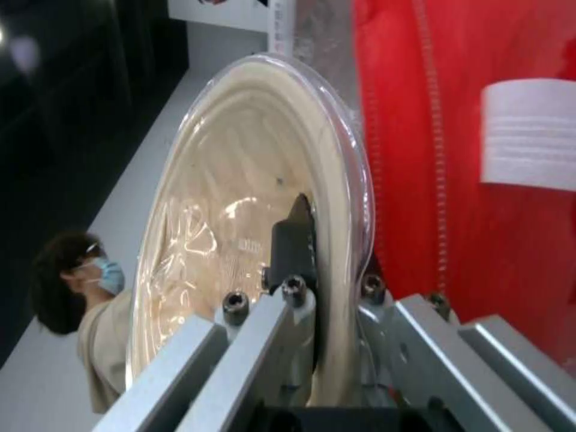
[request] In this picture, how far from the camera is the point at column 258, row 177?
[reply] about 175 millimeters
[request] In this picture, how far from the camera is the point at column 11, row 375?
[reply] about 2474 millimeters
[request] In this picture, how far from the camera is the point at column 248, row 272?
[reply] about 184 millimeters
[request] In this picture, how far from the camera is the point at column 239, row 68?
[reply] about 155 millimeters
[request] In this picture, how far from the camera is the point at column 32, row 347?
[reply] about 2621 millimeters
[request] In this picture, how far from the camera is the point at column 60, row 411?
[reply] about 2374 millimeters
